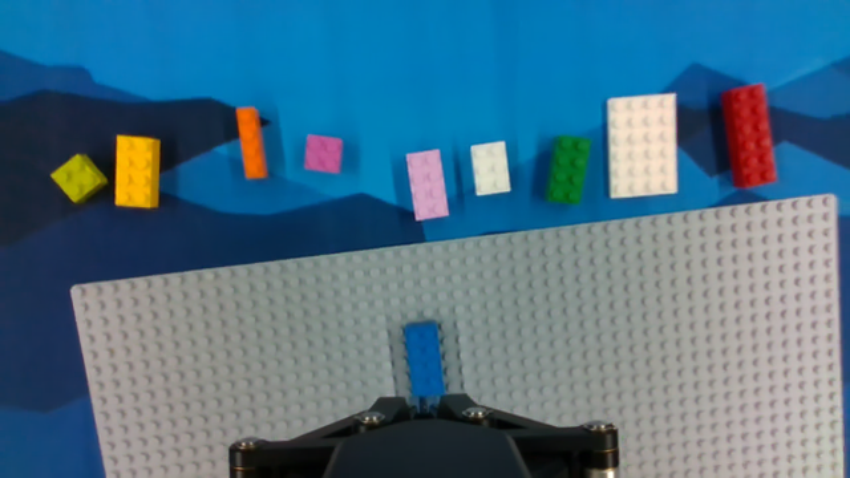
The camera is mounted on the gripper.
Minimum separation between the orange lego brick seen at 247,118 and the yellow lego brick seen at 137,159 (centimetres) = 3.8
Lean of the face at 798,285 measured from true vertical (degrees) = 88
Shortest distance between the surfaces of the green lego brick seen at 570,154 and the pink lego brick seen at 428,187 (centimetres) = 4.8
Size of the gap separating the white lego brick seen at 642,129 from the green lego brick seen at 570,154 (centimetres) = 1.2
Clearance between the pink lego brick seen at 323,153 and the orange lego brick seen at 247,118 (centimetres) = 1.8
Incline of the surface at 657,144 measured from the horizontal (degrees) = 1
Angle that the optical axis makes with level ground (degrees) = 84
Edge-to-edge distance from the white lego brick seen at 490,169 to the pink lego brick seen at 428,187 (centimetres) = 1.4
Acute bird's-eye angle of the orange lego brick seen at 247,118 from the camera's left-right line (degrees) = 85
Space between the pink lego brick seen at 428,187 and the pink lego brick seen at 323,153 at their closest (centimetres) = 3.2
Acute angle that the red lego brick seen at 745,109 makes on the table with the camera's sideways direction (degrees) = 78
